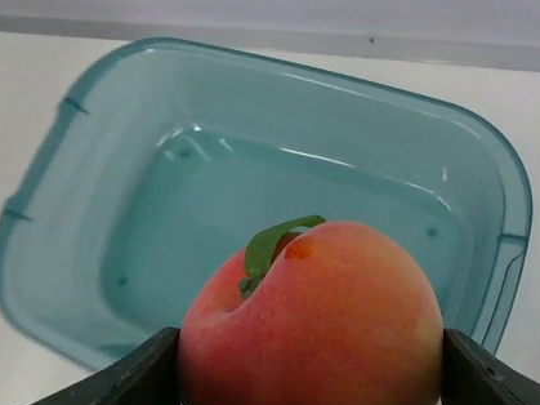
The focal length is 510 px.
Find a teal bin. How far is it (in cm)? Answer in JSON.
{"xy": [303, 190], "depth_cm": 42.4}
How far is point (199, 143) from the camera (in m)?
0.45
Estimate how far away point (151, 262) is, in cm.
43.7
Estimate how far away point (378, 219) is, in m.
0.40
